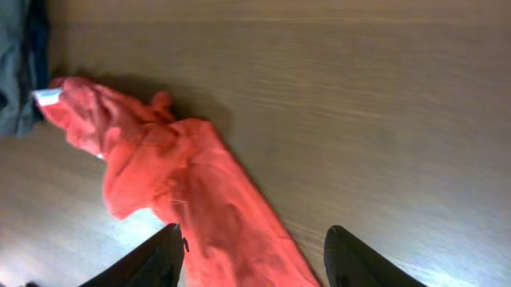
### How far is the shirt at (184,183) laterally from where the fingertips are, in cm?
9.6 cm left

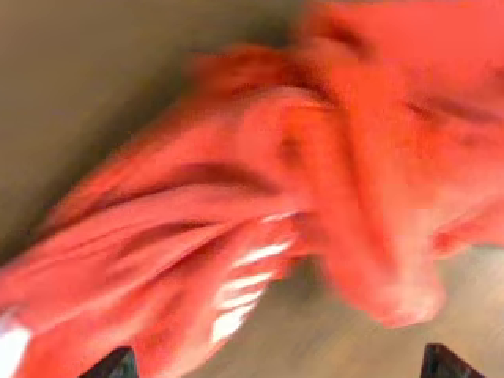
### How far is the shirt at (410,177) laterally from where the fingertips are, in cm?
6.7 cm right

